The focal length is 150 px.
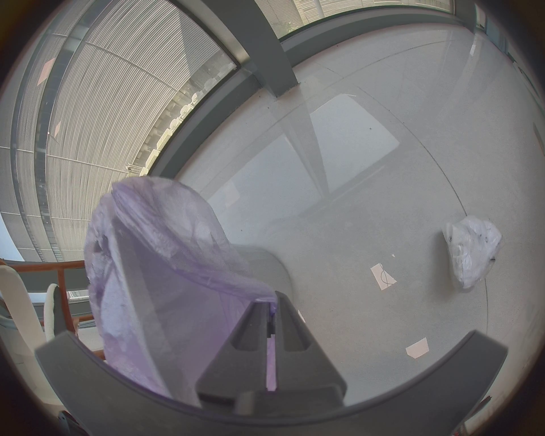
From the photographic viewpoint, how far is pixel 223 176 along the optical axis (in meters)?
0.325

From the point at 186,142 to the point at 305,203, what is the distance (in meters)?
0.360

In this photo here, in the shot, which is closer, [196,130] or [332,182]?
[332,182]

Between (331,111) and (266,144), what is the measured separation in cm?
14.6

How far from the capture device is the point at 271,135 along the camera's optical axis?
0.282m

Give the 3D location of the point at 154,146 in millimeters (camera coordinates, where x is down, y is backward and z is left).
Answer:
(-238, -376, 388)

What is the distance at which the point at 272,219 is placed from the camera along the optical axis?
0.881 ft

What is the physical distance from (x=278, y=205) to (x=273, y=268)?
0.375 ft

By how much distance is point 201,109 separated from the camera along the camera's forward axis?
0.318 meters

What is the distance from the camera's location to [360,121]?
0.682 feet

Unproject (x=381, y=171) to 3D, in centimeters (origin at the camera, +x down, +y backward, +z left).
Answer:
(-7.5, -19.4, -17.3)

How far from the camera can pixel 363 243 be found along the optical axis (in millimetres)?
202

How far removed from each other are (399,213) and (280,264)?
0.215 m

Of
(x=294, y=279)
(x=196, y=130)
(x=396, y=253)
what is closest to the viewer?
(x=396, y=253)

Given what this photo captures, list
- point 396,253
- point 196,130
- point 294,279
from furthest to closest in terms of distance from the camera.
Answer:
point 196,130
point 294,279
point 396,253

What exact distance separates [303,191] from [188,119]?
38.4 cm

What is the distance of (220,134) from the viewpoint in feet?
1.132

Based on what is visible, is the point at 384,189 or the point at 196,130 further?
the point at 196,130

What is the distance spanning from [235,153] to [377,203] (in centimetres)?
30.5

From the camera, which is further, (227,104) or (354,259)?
(227,104)

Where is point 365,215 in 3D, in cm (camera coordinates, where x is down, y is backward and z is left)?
(-0.5, -20.4, -14.4)

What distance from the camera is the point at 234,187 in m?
0.311

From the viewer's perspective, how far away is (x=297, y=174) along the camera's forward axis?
25.4cm
